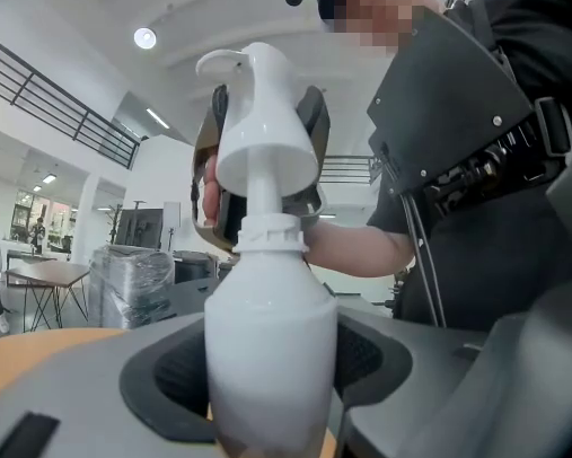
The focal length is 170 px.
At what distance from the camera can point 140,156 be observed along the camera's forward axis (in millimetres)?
4013

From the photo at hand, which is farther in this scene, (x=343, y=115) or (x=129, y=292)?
(x=343, y=115)

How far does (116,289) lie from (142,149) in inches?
209.73

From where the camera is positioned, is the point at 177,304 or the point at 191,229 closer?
the point at 177,304

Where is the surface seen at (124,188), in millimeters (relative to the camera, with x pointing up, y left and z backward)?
(1248, 5065, -3902)

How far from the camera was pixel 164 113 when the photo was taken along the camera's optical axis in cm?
479.5

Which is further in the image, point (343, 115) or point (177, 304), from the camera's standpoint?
point (343, 115)

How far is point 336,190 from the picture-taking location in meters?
5.41

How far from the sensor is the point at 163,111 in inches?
185.60

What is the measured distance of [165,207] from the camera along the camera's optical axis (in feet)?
9.55

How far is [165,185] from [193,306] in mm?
3948

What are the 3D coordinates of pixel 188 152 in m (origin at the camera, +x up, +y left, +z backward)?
(2.014, 2.519, -3.776)

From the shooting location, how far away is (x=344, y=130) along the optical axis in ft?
23.75

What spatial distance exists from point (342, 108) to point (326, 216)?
15.038 ft

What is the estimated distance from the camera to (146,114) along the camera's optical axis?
4.67 meters

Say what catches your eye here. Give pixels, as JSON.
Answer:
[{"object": "white spray bottle", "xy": [271, 355]}]

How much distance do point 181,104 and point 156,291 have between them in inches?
304.86

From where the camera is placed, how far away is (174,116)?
5277 mm
